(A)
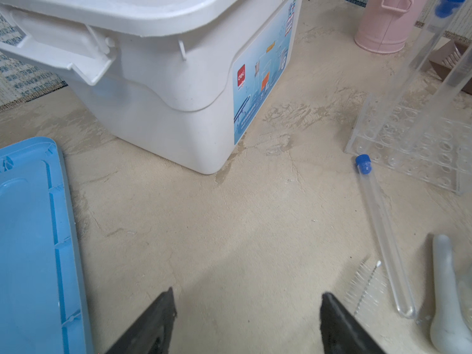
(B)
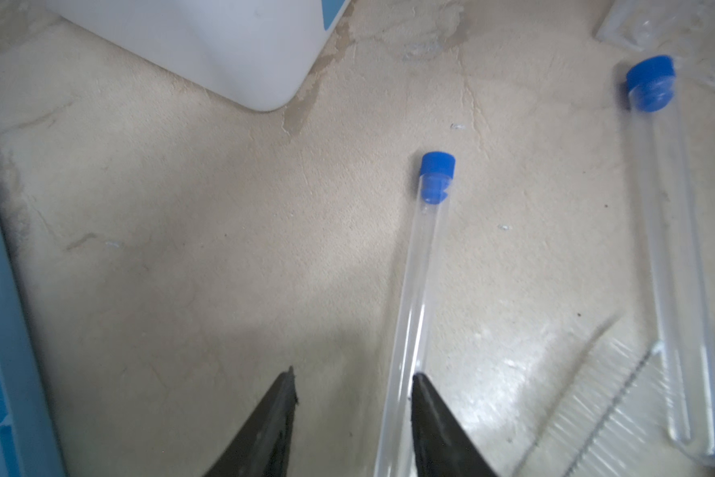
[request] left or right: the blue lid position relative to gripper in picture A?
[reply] left
